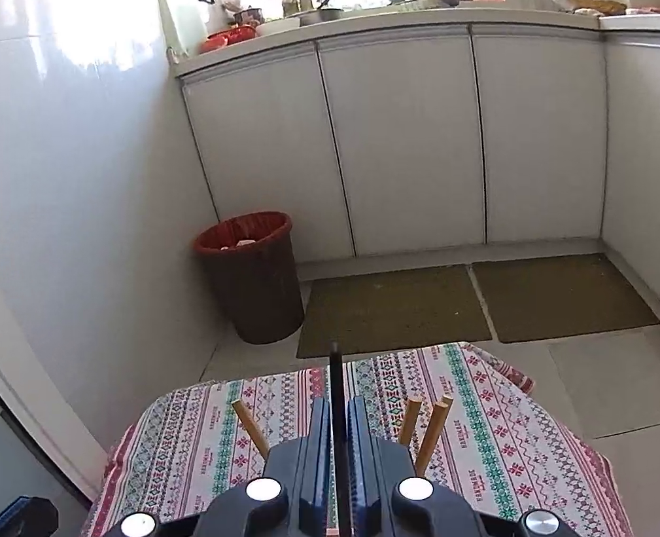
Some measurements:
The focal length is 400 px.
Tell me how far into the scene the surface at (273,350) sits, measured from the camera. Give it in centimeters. Approximately 105.0 centimeters
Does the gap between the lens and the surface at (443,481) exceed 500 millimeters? No
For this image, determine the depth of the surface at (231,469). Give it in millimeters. Approximately 427 millimeters
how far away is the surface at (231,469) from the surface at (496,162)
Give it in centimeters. Approximately 100.2 centimeters
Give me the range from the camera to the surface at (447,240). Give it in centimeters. Approximately 118.2 centimeters
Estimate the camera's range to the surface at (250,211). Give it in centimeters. Approximately 119.9 centimeters
